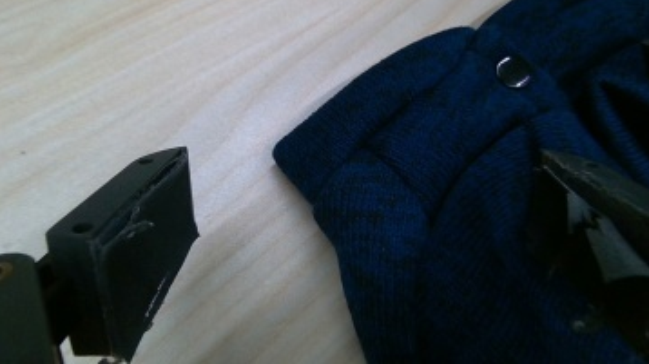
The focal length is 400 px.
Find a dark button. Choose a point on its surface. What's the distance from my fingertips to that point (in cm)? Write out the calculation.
Where the fingertips would meet: pixel (358, 172), depth ≈ 11.4 cm
Dark button: pixel (512, 69), depth ≈ 12.4 cm
Forward = object depth - fingertip depth = 12.4 - 11.4 = 1.0 cm
Right of the fingertips ≈ 5.0 cm
Down from the fingertips ≈ -3.2 cm
Distance = sqrt(forward^2 + right^2 + down^2) = sqrt(1.0^2 + 5.0^2 + (-3.2)^2) = 6.0 cm
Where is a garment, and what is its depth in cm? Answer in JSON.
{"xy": [408, 160], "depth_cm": 10.0}
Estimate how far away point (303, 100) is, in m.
0.15
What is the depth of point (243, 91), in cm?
14.4
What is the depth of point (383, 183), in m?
0.10
